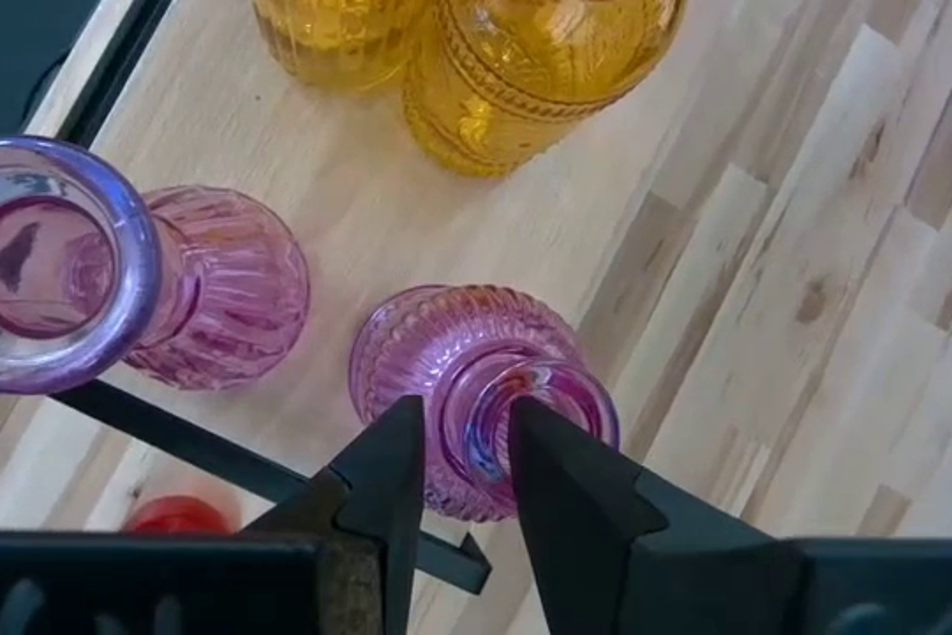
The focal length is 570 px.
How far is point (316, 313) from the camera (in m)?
0.22
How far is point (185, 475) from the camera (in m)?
0.36
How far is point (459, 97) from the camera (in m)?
0.17
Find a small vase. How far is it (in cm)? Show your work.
Pixel: (55, 274)
Opposite edges: (93, 157), (93, 376)
Apparent span = 376 - 157 = 219 px
Actual span ≈ 3.0 cm
Depth = focal length · actual span / apparent span = 570 · 3.0 / 219 = 7.8 cm
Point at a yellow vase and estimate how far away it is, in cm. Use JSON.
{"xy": [526, 62], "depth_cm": 13.9}
